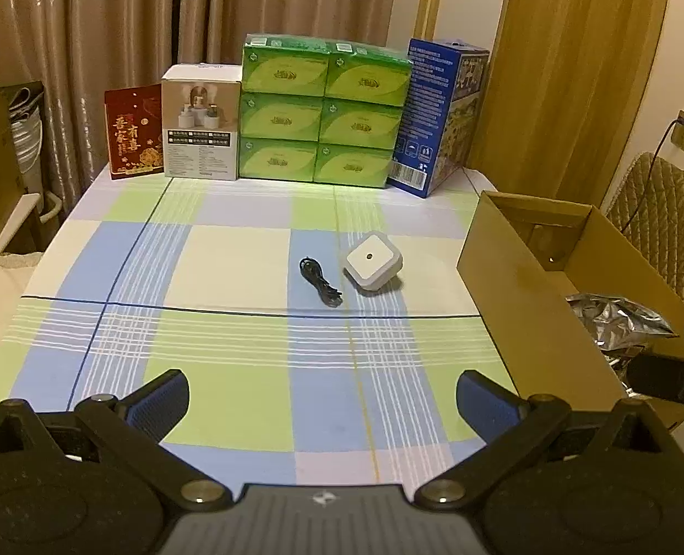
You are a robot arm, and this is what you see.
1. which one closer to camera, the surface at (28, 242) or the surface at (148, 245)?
The surface at (148, 245)
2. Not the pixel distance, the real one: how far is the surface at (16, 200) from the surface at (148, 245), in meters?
1.023 meters
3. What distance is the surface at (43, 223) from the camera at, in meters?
1.258 meters
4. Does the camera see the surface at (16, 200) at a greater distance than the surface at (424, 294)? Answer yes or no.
Yes
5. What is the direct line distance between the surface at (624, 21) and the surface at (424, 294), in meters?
0.869 meters
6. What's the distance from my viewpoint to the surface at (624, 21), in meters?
0.665 meters
